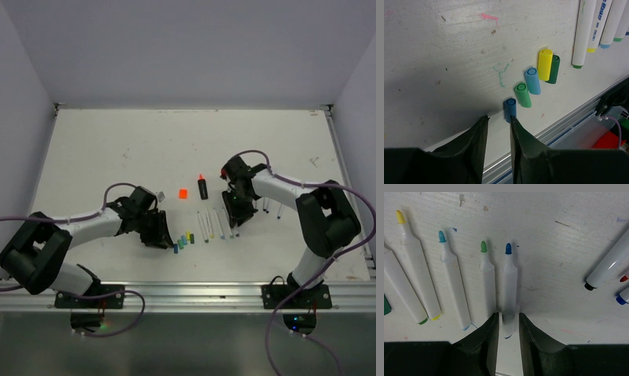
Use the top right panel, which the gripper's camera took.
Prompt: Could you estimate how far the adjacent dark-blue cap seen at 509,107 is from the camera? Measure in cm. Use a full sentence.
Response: The adjacent dark-blue cap seen at 509,107 is at a depth of 14.8 centimetres.

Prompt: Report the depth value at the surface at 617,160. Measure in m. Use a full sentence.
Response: In this image, the depth of the surface at 617,160 is roughly 0.033 metres.

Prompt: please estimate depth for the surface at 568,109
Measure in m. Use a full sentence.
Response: Seen from the camera, the surface at 568,109 lies at a depth of 0.277 metres.

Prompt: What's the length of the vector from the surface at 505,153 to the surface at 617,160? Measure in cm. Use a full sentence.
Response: A straight line from the surface at 505,153 to the surface at 617,160 would be 20.9 centimetres long.

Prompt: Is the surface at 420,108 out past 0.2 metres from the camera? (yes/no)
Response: no

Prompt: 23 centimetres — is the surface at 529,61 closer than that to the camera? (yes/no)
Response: yes

